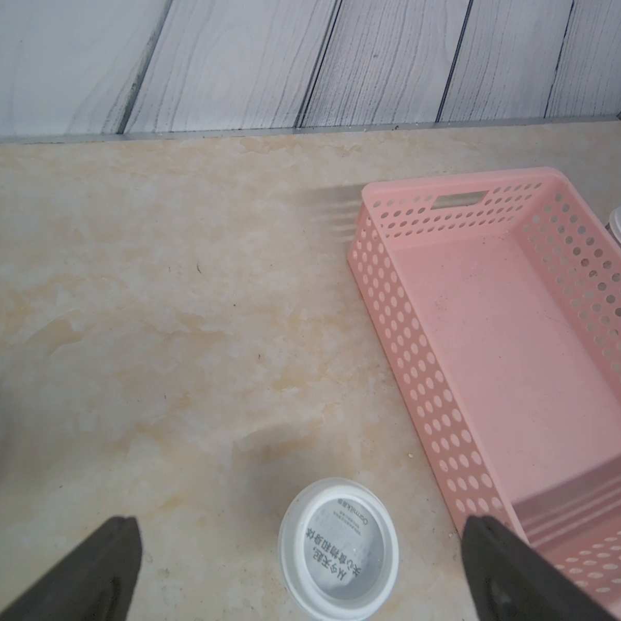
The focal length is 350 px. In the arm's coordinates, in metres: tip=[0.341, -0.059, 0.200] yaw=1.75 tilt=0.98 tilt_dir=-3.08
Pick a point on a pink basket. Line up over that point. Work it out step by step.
Pink basket: at (587, 434)
Going straight down, the gripper lands at: (246, 527)
Gap right in the picture ≈ 0.325 m
Gap up in the picture ≈ 0.072 m
Picture right, in the arm's axes = (cos(yaw), sin(yaw)) = (cos(1.75), sin(1.75)) = (-0.178, 0.984)
Picture up, in the arm's axes = (-sin(yaw), cos(yaw)) = (-0.984, -0.178)
Move = gap right × picture right + gap up × picture up = 0.325 × (-0.178, 0.984) + 0.072 × (-0.984, -0.178) = (-0.129, 0.307) m
Target = tip + move = (0.341, -0.059) + (-0.129, 0.307) = (0.212, 0.248) m
Distance to move = √((-0.129)² + 0.307²) = 0.333 m
Lined up already (within 0.02 m)? 0.333 ≥ 0.02, so no
